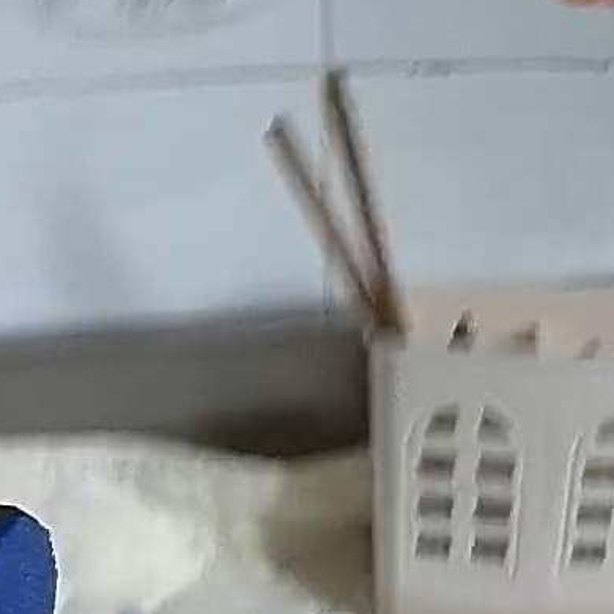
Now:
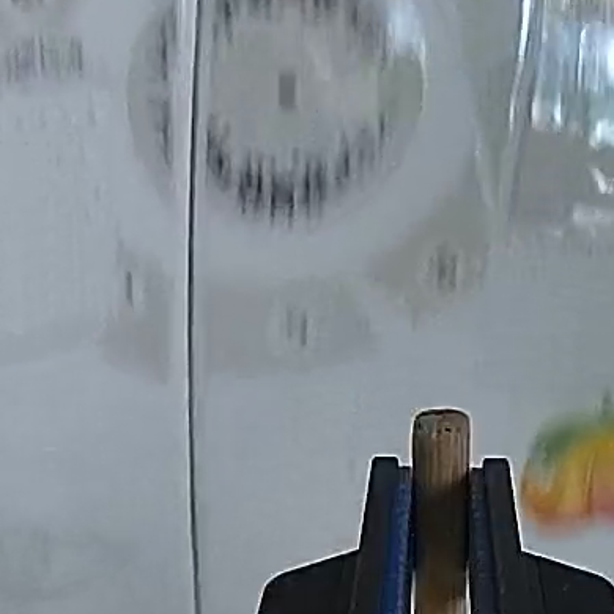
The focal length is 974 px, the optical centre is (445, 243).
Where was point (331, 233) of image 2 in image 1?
out of view
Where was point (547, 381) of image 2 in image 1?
out of view
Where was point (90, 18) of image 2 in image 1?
out of view
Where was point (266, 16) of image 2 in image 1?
out of view
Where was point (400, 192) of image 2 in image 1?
out of view
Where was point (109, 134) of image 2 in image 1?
out of view
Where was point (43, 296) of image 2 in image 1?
out of view
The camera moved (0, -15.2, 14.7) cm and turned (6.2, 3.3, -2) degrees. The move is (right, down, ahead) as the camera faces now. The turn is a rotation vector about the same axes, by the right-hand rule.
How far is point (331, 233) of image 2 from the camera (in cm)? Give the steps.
Same point in image 1: out of view, so can't triangulate
Depth ≈ 25.0 cm
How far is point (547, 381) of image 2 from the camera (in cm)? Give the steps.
Same point in image 1: out of view, so can't triangulate
Depth ≈ 28.4 cm
